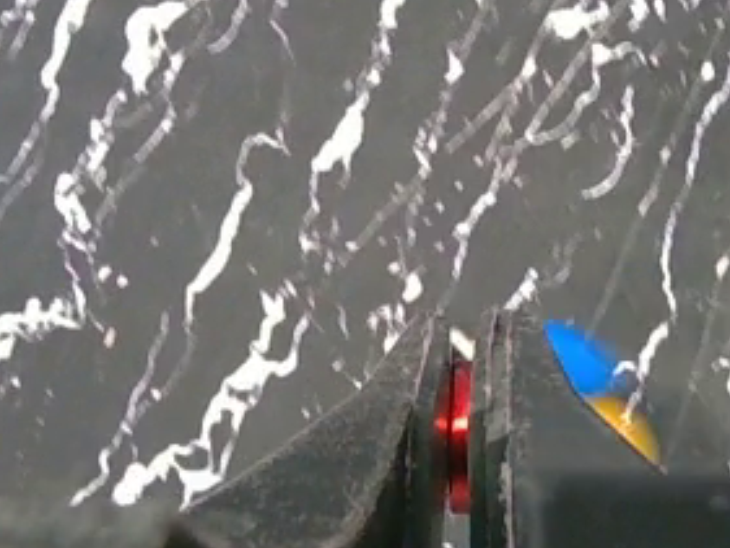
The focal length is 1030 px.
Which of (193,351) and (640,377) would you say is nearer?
(640,377)

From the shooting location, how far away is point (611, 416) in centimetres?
31.7

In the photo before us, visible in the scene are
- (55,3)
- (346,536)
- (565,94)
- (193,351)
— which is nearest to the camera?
(346,536)

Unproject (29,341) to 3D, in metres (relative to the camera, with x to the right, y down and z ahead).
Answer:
(-0.144, 0.029, 0.475)

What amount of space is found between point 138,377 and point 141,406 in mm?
12

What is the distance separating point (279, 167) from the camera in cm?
41.4

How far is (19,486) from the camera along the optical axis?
18.21 inches

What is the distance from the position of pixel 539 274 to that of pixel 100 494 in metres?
0.207

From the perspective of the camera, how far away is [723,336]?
11.94 inches

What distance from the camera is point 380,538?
7.3cm

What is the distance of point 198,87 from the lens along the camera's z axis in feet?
1.464

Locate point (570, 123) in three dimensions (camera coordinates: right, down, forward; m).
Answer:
(0.071, -0.052, 0.345)

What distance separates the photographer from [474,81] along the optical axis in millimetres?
369

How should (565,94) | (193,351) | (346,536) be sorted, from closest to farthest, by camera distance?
(346,536)
(565,94)
(193,351)

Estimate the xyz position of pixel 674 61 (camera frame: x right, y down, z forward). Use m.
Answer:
(0.103, -0.071, 0.327)

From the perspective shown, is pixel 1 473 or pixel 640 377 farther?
pixel 1 473

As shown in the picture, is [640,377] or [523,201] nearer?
[640,377]

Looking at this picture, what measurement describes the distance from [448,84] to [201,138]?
0.118m

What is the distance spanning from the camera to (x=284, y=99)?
0.418 meters

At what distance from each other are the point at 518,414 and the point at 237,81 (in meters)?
0.355

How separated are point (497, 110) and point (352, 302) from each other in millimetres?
88

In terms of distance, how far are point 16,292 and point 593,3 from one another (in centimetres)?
29.0

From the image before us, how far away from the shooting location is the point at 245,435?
40.0 centimetres
